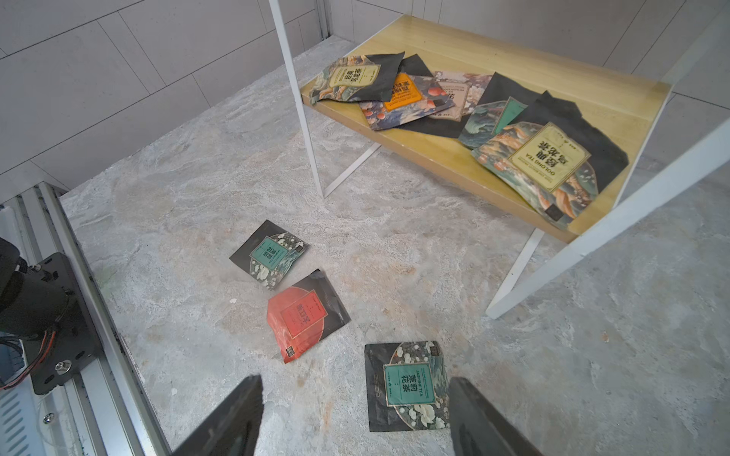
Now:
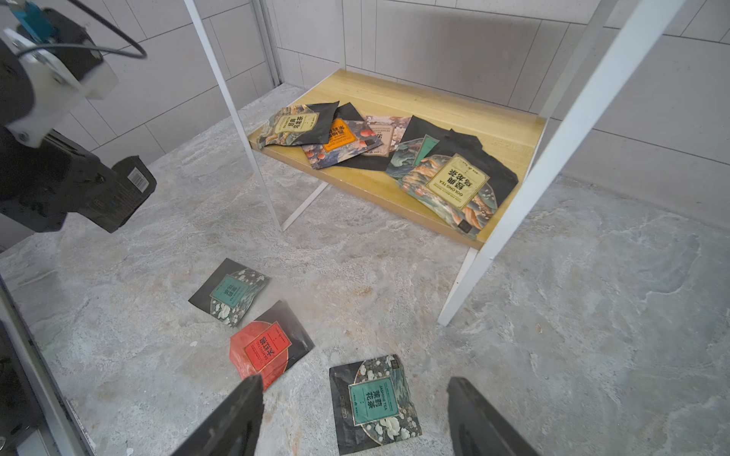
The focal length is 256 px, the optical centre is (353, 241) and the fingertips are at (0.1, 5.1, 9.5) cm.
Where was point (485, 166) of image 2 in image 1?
[586, 140]
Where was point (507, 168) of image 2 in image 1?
[615, 145]
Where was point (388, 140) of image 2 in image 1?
[462, 101]
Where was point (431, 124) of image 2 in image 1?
[517, 85]
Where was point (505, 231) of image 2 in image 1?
[614, 226]
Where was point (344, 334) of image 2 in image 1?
[382, 312]
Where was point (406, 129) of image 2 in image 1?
[485, 89]
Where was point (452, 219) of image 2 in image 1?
[538, 203]
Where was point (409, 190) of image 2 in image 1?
[487, 162]
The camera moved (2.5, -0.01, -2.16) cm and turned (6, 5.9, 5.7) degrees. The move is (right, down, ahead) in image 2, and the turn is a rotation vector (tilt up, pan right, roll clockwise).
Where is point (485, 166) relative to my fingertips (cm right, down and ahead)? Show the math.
Match in image 1: (586, 140)
Lens distortion: small
Corrected for the turn = (586, 140) rotated by (-6, -5.9, -5.7) degrees = (526, 158)
Parallax in x = 526 - 485 = 41 px
Pixels from centre = 526 - 353 = 173 px
Depth = (focal length · move right - pixels from centre · move ahead) / parallax = (256 · 2.5 - 173 · (-2.16)) / 41 = (640 - (-373.68)) / 41 = 1013.68 / 41 = 24.7 cm
Right of the camera ≈ 12.8 cm
Down from the camera ≈ -6.7 cm
Offset = (right, down, depth) - fingertips = (12.8, -6.7, 24.7) - (0.1, 5.1, 9.5) = (12.7, -11.8, 15.2) cm
Between the fingers? no
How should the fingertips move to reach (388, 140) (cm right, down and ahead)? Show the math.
Match in image 1: (462, 101)
Lens distortion: small
Corrected for the turn = (462, 101) rotated by (-6, -5.9, -5.7) degrees = (416, 130)
Parallax in x = 416 - 388 = 28 px
Pixels from centre = 416 - 353 = 63 px
Depth = (focal length · move right - pixels from centre · move ahead) / parallax = (256 · 2.5 - 63 · (-2.16)) / 28 = (640 - (-136.08)) / 28 = 776.08 / 28 = 27.7 cm
Right of the camera ≈ 3.8 cm
Down from the camera ≈ -10.2 cm
Offset = (right, down, depth) - fingertips = (3.8, -10.2, 27.7) - (0.1, 5.1, 9.5) = (3.7, -15.3, 18.2) cm
Between the fingers? no
